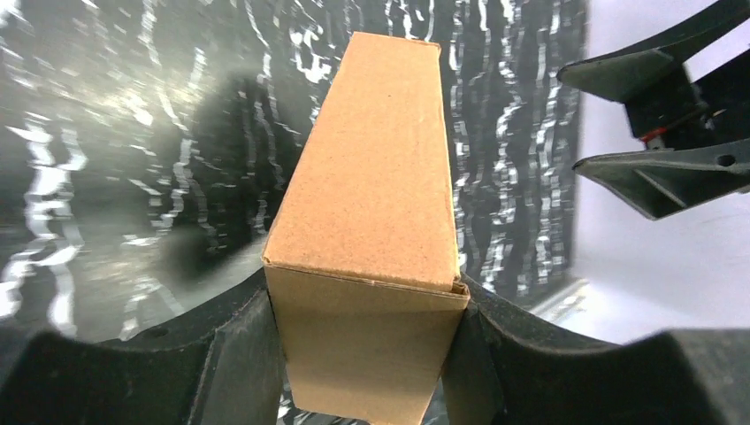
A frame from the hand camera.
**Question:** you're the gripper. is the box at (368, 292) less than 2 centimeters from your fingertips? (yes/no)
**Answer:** no

